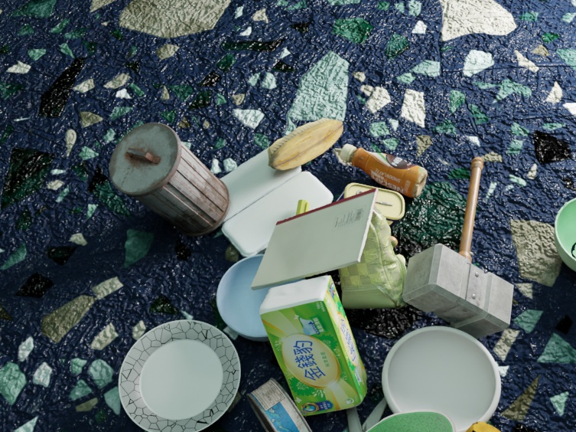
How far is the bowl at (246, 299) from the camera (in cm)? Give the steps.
Endpoints: (257, 254), (253, 340)
True size ≈ 14.3 cm
Size in pixels = sqrt((257 - 253)^2 + (340 - 254)^2) = 86 px
Focal length ≈ 700 px
Depth = focal length * true size / size in pixels = 700 * 14.3 / 86 = 116.4 cm
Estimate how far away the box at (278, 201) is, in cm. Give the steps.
Endpoints: (222, 233), (308, 171)
True size ≈ 19.7 cm
Size in pixels = sqrt((308 - 222)^2 + (233 - 171)^2) = 106 px
Depth = focal length * true size / size in pixels = 700 * 19.7 / 106 = 130.1 cm
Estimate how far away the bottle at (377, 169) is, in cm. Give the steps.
Endpoints: (335, 150), (423, 189)
True size ≈ 18.0 cm
Size in pixels = sqrt((423 - 335)^2 + (189 - 150)^2) = 96 px
Depth = focal length * true size / size in pixels = 700 * 18.0 / 96 = 131.2 cm
